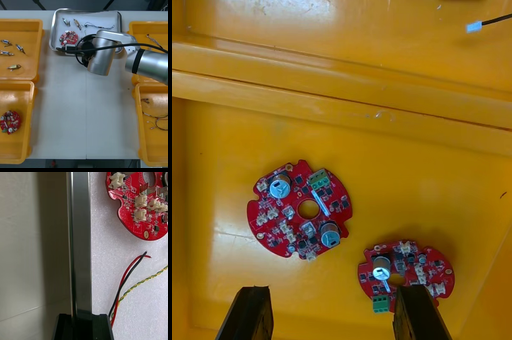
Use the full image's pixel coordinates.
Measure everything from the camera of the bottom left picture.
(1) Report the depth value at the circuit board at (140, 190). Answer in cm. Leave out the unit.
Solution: 13.6
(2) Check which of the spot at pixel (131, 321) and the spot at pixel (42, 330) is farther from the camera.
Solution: spot at pixel (131, 321)
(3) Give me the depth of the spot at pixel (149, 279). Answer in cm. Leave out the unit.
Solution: 18.5
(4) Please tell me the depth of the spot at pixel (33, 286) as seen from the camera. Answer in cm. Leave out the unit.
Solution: 11.2
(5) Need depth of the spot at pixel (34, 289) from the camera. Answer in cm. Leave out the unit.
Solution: 11.3
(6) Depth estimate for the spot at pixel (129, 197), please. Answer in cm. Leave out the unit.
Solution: 13.0
